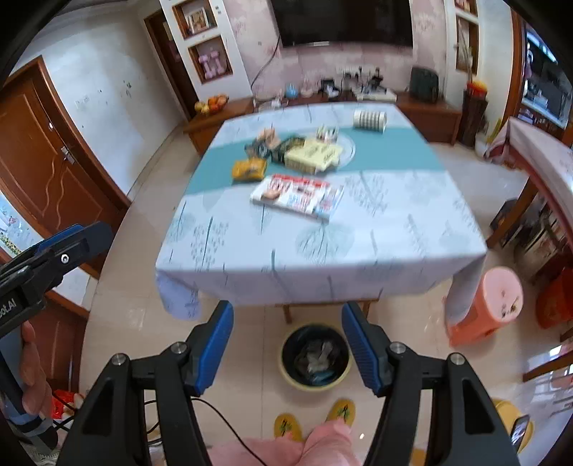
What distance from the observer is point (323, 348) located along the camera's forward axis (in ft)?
2.46

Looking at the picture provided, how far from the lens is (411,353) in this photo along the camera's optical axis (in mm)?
69

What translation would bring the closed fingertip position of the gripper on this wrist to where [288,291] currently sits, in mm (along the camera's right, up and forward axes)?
(1, -50, 287)

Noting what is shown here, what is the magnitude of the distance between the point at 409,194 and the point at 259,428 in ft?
3.33

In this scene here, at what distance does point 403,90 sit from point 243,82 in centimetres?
144.7

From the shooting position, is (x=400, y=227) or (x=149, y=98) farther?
(x=149, y=98)

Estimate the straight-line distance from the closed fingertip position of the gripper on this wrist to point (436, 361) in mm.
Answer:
88

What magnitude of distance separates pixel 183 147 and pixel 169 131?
681mm

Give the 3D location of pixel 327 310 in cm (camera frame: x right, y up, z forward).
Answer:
(18.3, -29.0, 95.5)

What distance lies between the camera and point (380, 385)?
0.06 meters

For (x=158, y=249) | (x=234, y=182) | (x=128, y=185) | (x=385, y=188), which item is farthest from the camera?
(x=128, y=185)

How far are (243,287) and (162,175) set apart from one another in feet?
7.23

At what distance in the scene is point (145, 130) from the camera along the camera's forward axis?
80.75 inches

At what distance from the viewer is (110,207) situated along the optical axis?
1727 mm

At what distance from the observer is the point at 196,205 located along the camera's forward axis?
19.12 inches

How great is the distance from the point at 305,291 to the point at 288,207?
0.543ft

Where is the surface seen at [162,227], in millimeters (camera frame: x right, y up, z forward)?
(-982, 150, 1517)

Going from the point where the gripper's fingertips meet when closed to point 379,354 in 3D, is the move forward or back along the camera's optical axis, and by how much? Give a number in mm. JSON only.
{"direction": "back", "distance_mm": 57}

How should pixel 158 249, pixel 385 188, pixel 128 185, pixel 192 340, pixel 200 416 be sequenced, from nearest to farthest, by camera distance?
pixel 192 340, pixel 385 188, pixel 200 416, pixel 158 249, pixel 128 185

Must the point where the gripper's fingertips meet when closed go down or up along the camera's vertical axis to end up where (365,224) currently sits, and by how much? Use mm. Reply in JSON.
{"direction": "up", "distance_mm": 76}

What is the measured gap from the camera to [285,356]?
2.300 feet

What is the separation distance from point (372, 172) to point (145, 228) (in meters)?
1.78

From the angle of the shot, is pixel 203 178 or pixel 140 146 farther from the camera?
pixel 140 146

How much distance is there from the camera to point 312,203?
397mm

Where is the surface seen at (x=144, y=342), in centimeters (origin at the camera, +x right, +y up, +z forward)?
(-84.9, -56.8, 101.1)

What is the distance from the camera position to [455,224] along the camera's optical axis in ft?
1.07

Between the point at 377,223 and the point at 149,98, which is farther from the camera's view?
the point at 149,98
